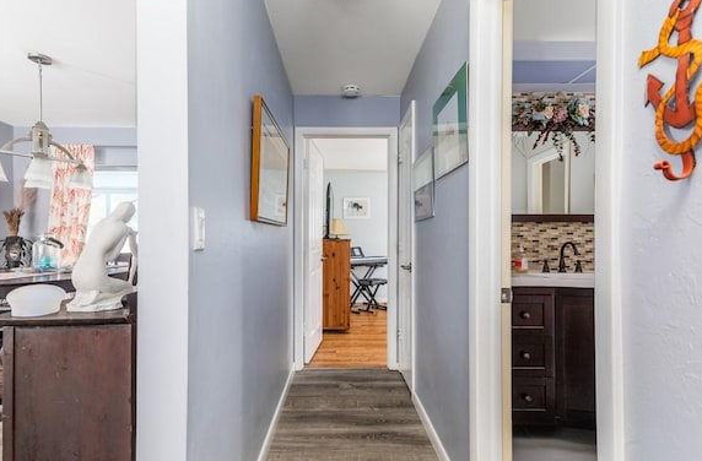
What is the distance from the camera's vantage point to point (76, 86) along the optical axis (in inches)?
131

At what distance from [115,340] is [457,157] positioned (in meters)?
1.43

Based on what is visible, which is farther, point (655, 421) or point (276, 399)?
point (276, 399)

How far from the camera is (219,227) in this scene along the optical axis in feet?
4.06

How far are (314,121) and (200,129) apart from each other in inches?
97.5

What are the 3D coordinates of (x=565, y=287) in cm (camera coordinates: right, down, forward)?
(114, 31, 212)

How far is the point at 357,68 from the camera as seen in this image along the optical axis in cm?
287

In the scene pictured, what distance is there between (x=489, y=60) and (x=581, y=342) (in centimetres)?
156

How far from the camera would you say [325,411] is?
254 centimetres

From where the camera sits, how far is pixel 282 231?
2.75 meters

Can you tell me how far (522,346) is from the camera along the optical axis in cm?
212

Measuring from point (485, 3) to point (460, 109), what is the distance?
1.27ft

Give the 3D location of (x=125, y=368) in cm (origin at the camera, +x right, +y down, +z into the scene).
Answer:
(-56, 34, 94)

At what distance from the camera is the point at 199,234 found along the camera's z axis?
102 cm

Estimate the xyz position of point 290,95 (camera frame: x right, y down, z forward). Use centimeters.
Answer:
(-50, -111, 321)

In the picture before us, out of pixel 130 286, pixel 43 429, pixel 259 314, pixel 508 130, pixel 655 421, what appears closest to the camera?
pixel 655 421

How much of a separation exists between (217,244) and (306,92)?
8.04 ft

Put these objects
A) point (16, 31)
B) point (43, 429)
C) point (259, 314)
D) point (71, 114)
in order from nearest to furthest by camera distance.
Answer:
point (43, 429) → point (259, 314) → point (16, 31) → point (71, 114)

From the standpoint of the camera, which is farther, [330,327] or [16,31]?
[330,327]

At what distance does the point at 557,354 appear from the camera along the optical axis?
83.7 inches

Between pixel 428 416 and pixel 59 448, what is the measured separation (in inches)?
73.8

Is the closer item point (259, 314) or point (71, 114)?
point (259, 314)

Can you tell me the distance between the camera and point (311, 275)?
3.56m
